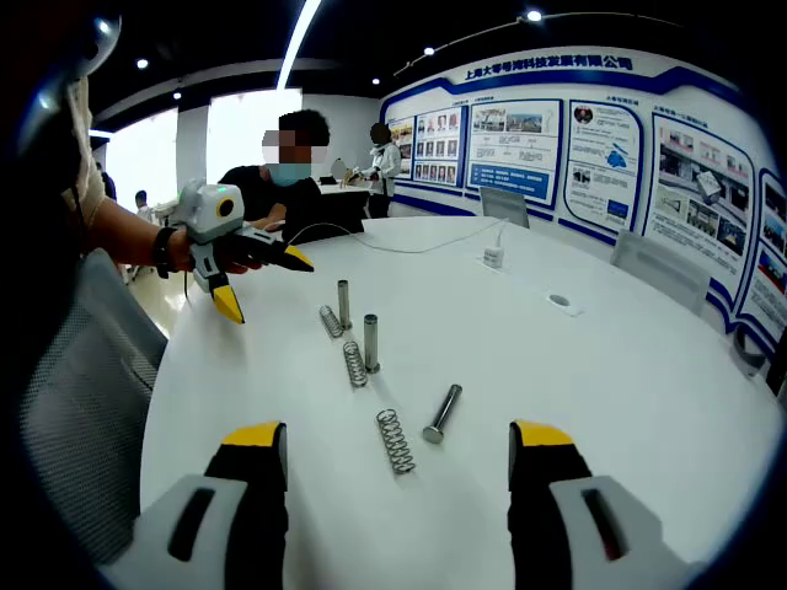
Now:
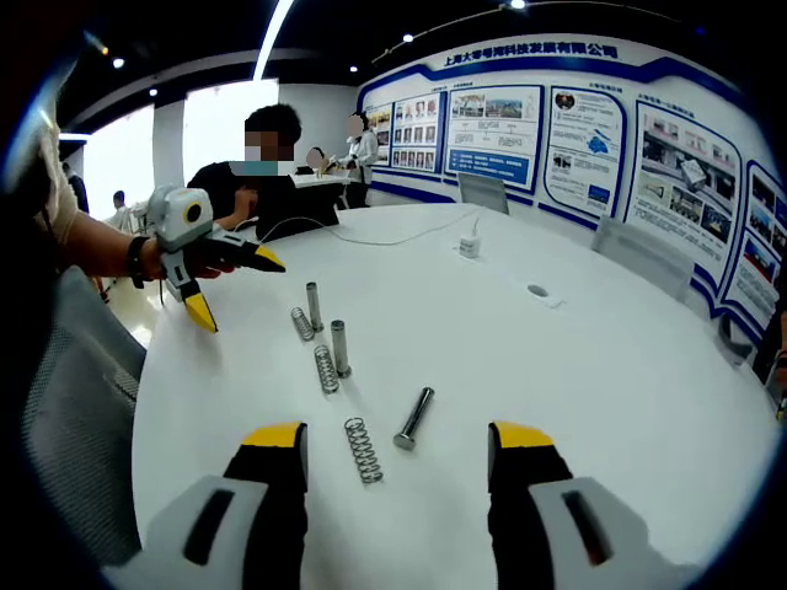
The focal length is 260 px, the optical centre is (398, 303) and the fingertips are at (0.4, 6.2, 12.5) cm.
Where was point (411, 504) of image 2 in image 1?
[438, 497]
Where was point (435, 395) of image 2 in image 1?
[462, 392]
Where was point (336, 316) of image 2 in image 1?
[369, 311]
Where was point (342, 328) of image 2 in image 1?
[375, 323]
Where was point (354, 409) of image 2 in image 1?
[384, 403]
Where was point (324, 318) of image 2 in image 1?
[353, 316]
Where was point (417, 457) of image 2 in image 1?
[444, 451]
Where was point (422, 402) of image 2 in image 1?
[450, 398]
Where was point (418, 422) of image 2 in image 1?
[447, 416]
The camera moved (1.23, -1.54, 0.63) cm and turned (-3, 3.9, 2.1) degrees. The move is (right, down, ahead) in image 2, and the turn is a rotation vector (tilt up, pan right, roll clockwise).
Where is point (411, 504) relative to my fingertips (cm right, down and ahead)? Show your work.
In image 1: (438, 497)
Lens distortion: too large to triangulate
Depth ≈ 13.5 cm
Right of the camera ≈ 0.9 cm
Down from the camera ≈ 13.4 cm
Offset = (right, down, depth) − fingertips = (0.9, 13.4, 13.5) − (0.4, 6.2, 12.5) = (0.5, 7.2, 1.0) cm
Between the fingers? no
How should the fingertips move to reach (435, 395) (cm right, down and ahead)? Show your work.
In image 1: (462, 392)
Lens distortion: small
Corrected for the turn = (462, 392) rotated by (3, -3.9, -2.1) degrees = (446, 374)
Disparity in y = 374 − 395 = -21 px
Pixels from centre = 374 − 303 = 71 px
Depth = (focal length × move down − pixels from centre × move ahead) ÷ disparity = (260 × (-1.54) − 71 × 0.63) ÷ (-21) = (-400.4 − 44.73) ÷ (-21) = -445.13 ÷ (-21) = 21.2 cm
Right of the camera ≈ 3.2 cm
Down from the camera ≈ 7.9 cm
Offset = (right, down, depth) − fingertips = (3.2, 7.9, 21.2) − (0.4, 6.2, 12.5) = (2.8, 1.7, 8.7) cm
Between the fingers? no
